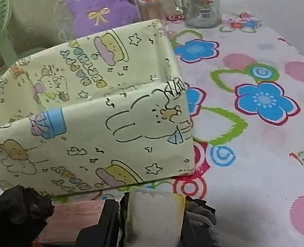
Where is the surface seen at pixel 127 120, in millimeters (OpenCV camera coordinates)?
(-16, -2, 164)

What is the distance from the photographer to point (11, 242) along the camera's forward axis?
0.403ft

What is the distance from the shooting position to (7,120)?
23.7 cm

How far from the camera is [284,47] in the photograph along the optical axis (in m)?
0.366

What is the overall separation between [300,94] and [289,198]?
0.156 meters

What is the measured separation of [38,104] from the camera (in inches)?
11.99

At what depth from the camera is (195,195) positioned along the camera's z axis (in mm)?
200

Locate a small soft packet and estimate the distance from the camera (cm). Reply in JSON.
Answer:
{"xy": [151, 243], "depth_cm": 8.3}

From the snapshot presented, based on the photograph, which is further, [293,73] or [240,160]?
[293,73]

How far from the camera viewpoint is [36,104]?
301 millimetres

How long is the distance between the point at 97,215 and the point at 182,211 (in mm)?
124

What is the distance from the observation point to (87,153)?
181 millimetres

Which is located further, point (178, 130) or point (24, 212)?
point (178, 130)

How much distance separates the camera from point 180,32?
1.564 ft

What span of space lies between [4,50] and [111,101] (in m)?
0.474

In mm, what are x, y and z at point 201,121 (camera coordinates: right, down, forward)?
(54, -2, 265)

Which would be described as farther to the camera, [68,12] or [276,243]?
[68,12]

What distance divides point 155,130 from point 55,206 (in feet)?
0.403
